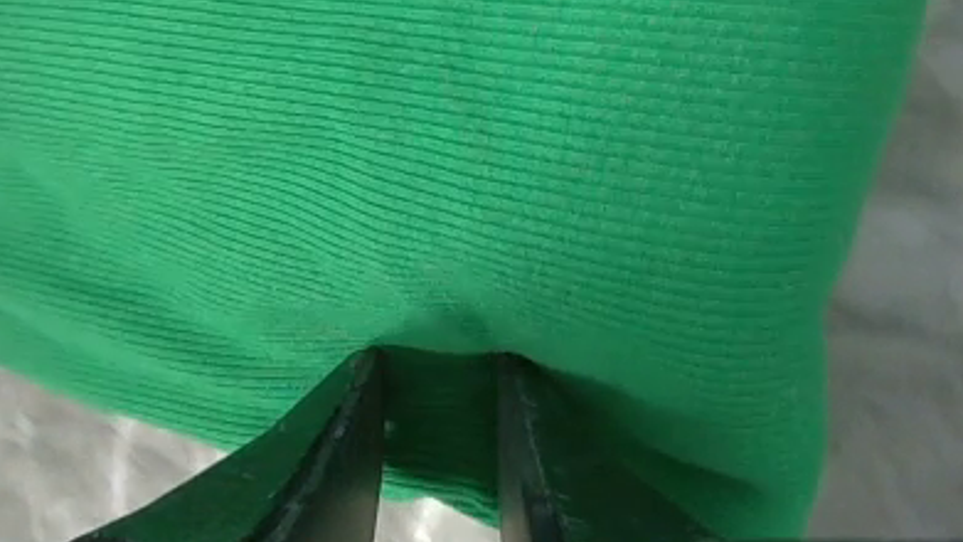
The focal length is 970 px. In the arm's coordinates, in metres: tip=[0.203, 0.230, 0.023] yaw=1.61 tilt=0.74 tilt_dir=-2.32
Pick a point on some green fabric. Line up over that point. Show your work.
Green fabric: pixel (318, 13)
Going straight down, the gripper lands at: (437, 376)
Error right in the picture ≈ -0.009 m
Error up in the picture ≈ 0.055 m
Picture right, in the arm's axes = (cos(yaw), sin(yaw)) = (cos(1.61), sin(1.61)) = (-0.039, 0.999)
Picture up, in the arm's axes = (-sin(yaw), cos(yaw)) = (-0.999, -0.039)
Move = error right * picture right + error up * picture up = -0.009 * (-0.039, 0.999) + 0.055 * (-0.999, -0.039) = (-0.055, -0.011) m
Goal = tip + move = (0.203, 0.230) + (-0.055, -0.011) = (0.148, 0.219) m
Length of the move = sqrt((-0.055)^2 + (-0.011)^2) = 0.056 m
Already lined up (within 0.02 m)? 0.056 >= 0.02, so no
